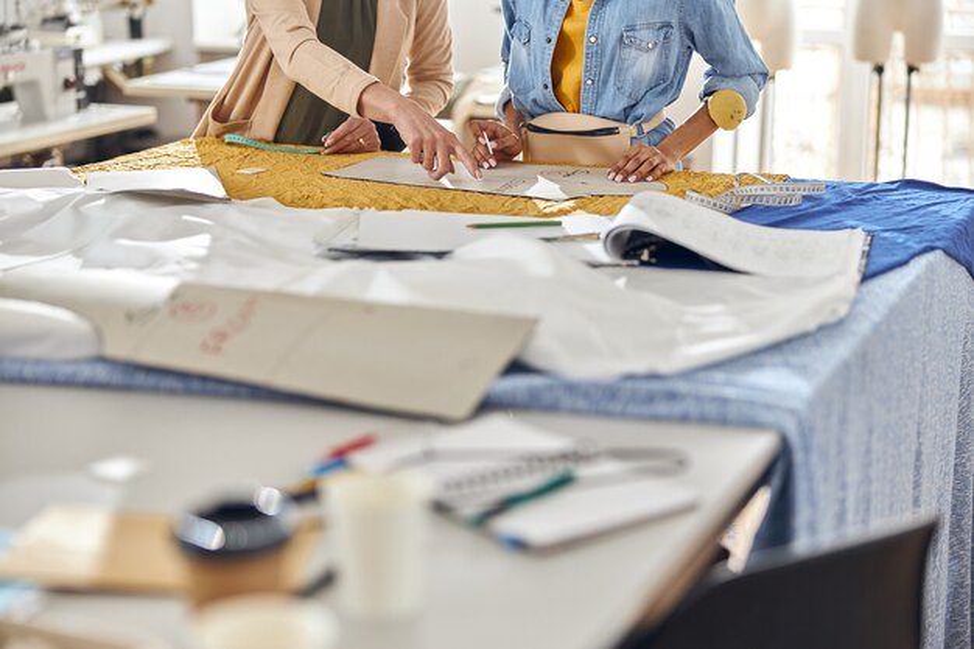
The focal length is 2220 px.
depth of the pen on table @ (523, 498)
approximately 1935 millimetres
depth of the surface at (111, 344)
approximately 2251 millimetres
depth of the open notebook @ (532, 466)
approximately 1978 millimetres
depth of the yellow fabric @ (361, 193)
approximately 2972 millimetres
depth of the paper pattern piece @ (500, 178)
approximately 3112 millimetres
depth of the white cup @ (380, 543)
approximately 1745 millimetres
